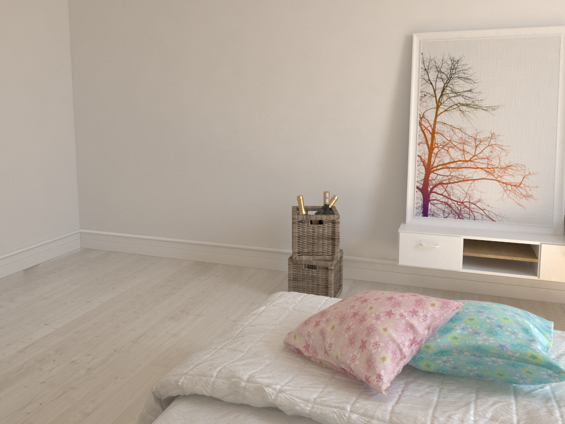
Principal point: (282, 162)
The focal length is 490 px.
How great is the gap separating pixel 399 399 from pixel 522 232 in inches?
79.8

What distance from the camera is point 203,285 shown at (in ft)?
10.5

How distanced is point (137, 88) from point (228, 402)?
297cm

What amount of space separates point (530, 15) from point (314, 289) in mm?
2007

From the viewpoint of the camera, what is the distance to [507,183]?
281cm

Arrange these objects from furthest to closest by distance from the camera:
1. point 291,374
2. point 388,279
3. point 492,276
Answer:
point 388,279
point 492,276
point 291,374

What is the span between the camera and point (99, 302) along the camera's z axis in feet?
9.58

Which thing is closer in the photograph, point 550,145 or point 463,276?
point 550,145

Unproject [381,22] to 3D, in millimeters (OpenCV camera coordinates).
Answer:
(622, -880, 3060)

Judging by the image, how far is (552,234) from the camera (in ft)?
8.94

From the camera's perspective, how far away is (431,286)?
123 inches

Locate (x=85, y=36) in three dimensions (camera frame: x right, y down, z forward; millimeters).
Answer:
(-1540, -988, 3811)

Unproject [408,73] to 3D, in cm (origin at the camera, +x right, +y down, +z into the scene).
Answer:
(79, -56, 304)

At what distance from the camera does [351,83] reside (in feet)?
10.4

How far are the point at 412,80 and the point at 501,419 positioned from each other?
2.26 metres

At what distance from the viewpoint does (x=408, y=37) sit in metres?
3.02

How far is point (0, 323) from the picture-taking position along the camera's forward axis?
2642 mm

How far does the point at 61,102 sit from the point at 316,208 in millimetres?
2212

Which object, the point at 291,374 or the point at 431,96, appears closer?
the point at 291,374

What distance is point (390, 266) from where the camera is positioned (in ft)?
10.5

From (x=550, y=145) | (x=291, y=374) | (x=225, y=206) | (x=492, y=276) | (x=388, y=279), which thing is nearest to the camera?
(x=291, y=374)

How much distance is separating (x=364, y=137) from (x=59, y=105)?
236cm

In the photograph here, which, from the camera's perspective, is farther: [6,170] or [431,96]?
[6,170]
